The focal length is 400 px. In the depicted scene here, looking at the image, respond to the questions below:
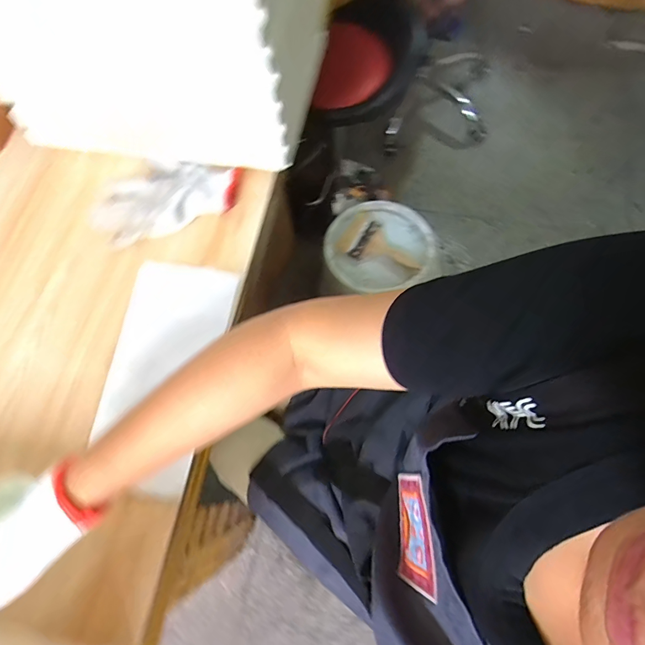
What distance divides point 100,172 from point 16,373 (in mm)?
286

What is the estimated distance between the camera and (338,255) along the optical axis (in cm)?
91.9

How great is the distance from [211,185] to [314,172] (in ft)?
3.039

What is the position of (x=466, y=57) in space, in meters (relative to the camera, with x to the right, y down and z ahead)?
(0.566, -1.044, 1.591)

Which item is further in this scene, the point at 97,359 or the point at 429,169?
the point at 429,169

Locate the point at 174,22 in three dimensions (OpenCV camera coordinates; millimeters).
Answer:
(-159, -323, 435)

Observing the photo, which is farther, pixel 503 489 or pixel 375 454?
pixel 375 454

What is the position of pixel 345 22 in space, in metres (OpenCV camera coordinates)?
(0.059, -0.750, 1.011)

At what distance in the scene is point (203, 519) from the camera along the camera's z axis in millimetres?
735

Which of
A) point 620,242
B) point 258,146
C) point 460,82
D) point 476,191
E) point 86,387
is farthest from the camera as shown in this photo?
point 460,82

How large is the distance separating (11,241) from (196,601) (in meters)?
1.004

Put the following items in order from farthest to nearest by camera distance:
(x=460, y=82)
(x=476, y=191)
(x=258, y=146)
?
1. (x=460, y=82)
2. (x=476, y=191)
3. (x=258, y=146)

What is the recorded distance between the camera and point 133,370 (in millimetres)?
459

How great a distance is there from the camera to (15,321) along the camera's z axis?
0.500 m

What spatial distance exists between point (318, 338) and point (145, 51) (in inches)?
16.61

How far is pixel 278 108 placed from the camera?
0.477m

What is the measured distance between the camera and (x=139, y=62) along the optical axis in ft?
1.594

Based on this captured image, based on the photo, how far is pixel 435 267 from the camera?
0.911 metres

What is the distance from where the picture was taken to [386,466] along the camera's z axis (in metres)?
0.479

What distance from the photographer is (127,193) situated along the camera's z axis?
55.0 centimetres

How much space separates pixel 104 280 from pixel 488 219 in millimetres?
1312

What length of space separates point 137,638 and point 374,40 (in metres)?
1.215

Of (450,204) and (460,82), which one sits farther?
(460,82)
